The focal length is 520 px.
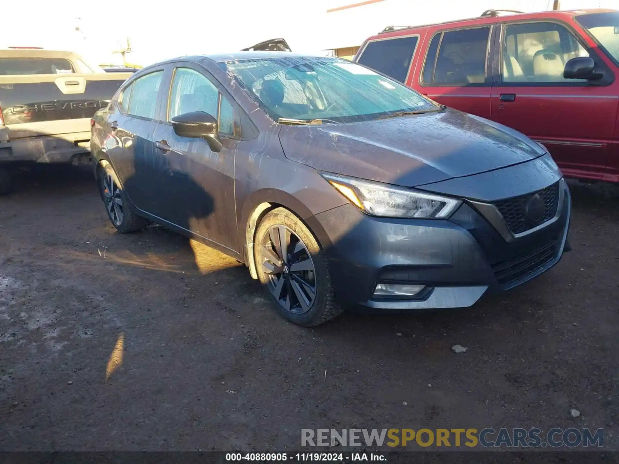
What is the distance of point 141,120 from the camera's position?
14.8 feet

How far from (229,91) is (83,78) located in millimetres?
4416

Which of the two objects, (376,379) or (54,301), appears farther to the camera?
(54,301)

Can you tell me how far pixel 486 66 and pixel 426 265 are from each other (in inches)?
140

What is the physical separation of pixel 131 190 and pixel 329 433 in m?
3.22

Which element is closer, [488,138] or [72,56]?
[488,138]

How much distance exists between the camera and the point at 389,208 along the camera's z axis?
2686mm

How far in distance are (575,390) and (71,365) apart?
109 inches

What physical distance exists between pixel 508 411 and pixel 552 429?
0.65 ft

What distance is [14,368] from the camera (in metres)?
3.05

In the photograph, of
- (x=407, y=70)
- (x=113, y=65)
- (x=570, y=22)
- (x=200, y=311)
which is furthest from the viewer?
(x=113, y=65)

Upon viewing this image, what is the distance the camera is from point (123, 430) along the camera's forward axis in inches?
98.2

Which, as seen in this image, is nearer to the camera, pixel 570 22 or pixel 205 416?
pixel 205 416

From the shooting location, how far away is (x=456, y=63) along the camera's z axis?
5.68m

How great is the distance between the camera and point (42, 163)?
263 inches

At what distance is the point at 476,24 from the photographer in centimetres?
551

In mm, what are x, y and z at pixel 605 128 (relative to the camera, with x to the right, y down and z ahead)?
(2621, -921, 4566)

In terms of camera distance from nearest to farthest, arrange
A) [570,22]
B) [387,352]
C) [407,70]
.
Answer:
1. [387,352]
2. [570,22]
3. [407,70]

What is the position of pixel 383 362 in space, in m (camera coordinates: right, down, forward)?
(0.42, 0.73, 2.90)

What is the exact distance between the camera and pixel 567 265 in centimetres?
394

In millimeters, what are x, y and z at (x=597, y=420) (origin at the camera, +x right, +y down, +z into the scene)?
(1320, 861, 2359)

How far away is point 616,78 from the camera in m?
4.47

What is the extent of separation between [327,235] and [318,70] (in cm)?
169
